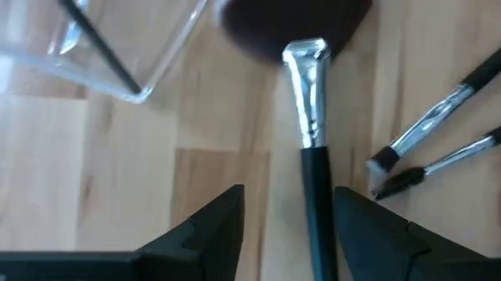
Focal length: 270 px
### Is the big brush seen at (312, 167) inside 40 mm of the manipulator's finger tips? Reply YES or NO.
YES

